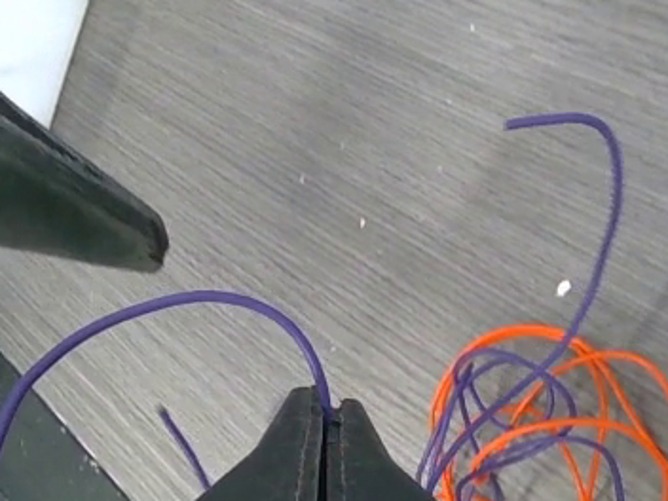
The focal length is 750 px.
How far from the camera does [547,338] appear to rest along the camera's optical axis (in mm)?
238

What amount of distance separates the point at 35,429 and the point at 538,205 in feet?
0.944

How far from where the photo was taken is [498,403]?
0.242 metres

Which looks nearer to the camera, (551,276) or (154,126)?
(551,276)

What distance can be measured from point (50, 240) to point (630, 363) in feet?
0.549

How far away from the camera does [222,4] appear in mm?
332

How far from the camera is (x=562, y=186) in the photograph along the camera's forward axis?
24.0 centimetres

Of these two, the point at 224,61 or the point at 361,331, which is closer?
the point at 361,331

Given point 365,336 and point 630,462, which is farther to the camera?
point 365,336

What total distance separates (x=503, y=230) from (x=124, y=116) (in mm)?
203

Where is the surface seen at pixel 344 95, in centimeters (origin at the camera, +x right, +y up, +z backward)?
(0.4, 5.9, -29.2)

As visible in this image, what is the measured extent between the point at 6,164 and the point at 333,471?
3.72 inches

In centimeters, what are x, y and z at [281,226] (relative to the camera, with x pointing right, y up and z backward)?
(-2.1, 0.9, -30.4)

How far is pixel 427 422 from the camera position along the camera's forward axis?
0.259 meters

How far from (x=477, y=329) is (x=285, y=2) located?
0.156 m

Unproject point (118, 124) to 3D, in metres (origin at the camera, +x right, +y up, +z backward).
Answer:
(-0.104, 0.060, -0.366)

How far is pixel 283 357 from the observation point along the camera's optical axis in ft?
0.978

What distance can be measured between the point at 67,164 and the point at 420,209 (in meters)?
0.143

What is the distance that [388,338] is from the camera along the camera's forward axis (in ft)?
0.890

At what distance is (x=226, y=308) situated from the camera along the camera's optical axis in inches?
12.48

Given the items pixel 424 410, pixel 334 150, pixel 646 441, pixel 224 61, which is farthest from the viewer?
pixel 224 61

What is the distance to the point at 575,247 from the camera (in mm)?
236

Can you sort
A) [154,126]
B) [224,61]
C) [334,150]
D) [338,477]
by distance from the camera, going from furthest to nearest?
[154,126] > [224,61] > [334,150] > [338,477]
